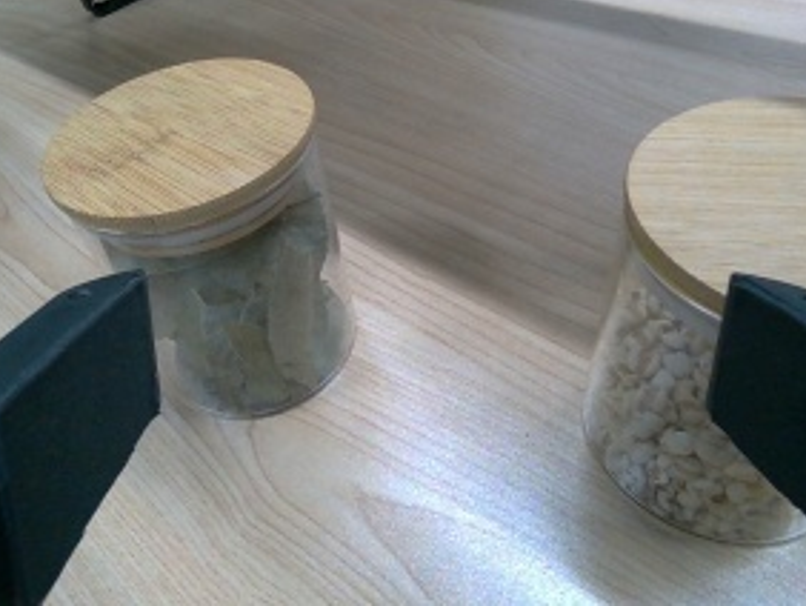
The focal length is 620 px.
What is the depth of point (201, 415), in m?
0.193
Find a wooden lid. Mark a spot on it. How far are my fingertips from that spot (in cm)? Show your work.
Where the fingertips would meet: at (425, 298), depth ≈ 11.2 cm
Wooden lid: at (172, 152), depth ≈ 14.4 cm
Ahead = object depth − fingertip depth = 14.4 − 11.2 = 3.2 cm
Right of the fingertips ≈ -5.6 cm
Down from the fingertips ≈ -3.2 cm
Straight-line distance = √(ahead² + right² + down²) = √(3.2² + (-5.6)² + (-3.2)²) = 7.2 cm
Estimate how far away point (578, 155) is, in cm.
25.9
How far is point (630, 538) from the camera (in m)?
0.152
